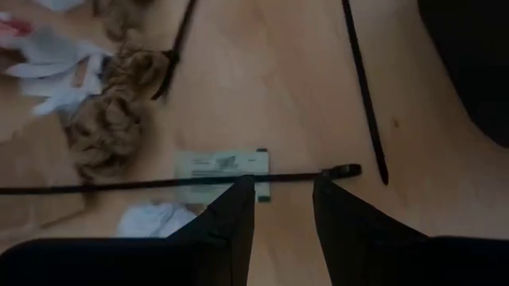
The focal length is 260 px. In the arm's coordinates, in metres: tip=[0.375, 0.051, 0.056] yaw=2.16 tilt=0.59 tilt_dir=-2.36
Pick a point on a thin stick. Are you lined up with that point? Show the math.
Thin stick: at (160, 184)
Spot straight below the gripper: (284, 192)
Error right in the image ≈ -0.083 m
Error up in the image ≈ 0.005 m
Image right, in the arm's axes = (cos(yaw), sin(yaw)) = (cos(2.16), sin(2.16)) = (-0.556, 0.831)
Image up, in the arm's axes = (-sin(yaw), cos(yaw)) = (-0.831, -0.556)
Move = error right × image right + error up × image up = -0.083 × (-0.556, 0.831) + 0.005 × (-0.831, -0.556) = (0.042, -0.072) m
Goal = tip + move = (0.375, 0.051) + (0.042, -0.072) = (0.417, -0.021) m
Length of the move = √(0.042² + (-0.072)²) = 0.083 m
Lined up (within 0.02 m)? 0.083 ≥ 0.02, so no
